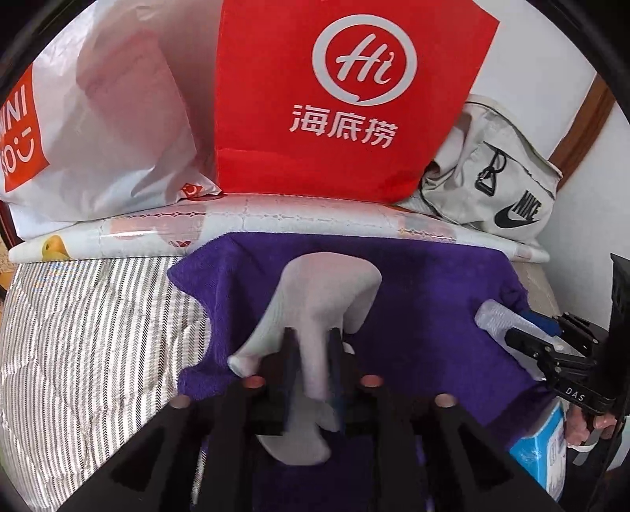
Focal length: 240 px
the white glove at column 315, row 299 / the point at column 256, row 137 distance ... 6.0 inches
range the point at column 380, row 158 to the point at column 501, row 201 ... 7.4 inches
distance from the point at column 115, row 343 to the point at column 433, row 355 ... 10.1 inches
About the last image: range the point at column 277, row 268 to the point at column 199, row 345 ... 3.1 inches
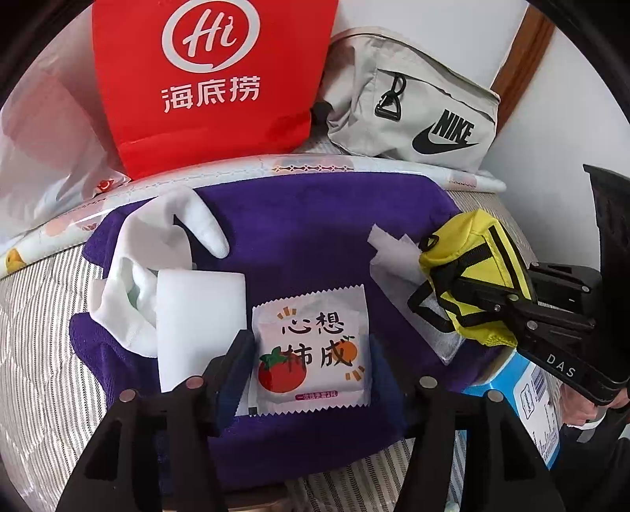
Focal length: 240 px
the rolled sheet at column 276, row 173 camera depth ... 7.8 inches
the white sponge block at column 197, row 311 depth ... 4.3 inches
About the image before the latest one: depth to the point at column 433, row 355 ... 7.1 inches
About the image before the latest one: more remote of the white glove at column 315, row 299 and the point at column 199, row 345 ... the point at column 199, row 345
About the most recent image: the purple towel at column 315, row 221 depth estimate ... 8.5 inches
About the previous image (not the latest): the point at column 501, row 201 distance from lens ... 9.4 inches
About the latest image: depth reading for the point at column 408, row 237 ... 9.0 inches
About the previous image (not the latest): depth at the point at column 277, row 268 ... 6.6 inches
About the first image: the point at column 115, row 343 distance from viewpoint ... 5.2 inches
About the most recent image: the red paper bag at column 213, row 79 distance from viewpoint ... 6.1 inches
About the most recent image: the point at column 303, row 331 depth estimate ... 4.3 inches
